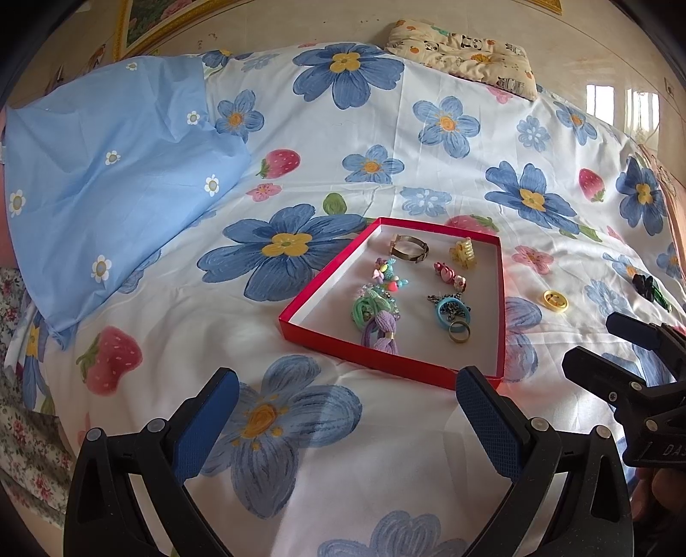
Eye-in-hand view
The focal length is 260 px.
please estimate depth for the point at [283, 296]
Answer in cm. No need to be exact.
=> 32
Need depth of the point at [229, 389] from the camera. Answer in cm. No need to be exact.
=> 9
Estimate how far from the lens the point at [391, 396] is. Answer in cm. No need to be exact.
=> 19
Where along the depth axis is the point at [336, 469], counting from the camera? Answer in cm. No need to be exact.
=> 14
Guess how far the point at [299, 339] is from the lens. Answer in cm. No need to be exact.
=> 26
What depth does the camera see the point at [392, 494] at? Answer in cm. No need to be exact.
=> 13
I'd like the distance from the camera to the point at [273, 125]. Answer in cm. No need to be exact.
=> 58
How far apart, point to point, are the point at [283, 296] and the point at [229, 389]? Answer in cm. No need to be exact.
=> 23
